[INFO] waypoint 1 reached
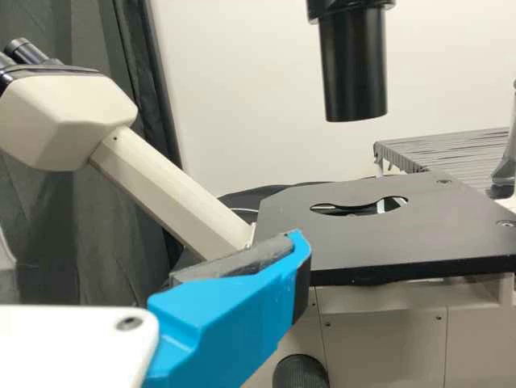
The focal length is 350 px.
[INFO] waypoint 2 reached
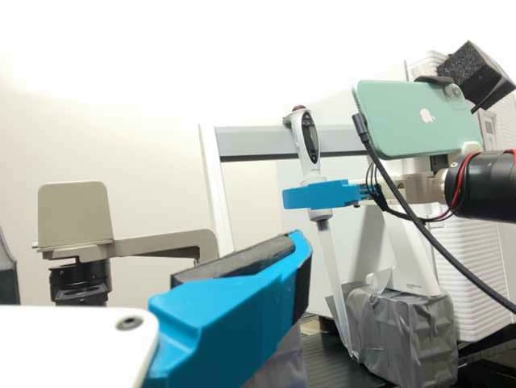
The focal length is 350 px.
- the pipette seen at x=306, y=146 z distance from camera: 49.0 centimetres
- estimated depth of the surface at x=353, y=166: 63.2 centimetres
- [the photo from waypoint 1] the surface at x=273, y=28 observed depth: 103.4 centimetres
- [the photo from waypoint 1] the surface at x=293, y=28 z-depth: 102.6 centimetres
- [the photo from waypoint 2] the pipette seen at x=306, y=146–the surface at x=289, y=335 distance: 24.9 centimetres
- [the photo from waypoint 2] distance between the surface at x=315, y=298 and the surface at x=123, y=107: 82.4 centimetres
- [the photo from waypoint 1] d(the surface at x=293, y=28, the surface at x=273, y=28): 6.1 centimetres
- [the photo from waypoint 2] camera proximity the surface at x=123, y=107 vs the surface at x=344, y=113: the surface at x=344, y=113
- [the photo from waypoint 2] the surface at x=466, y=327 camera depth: 49.5 centimetres
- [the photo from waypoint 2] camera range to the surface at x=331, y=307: 61.0 centimetres
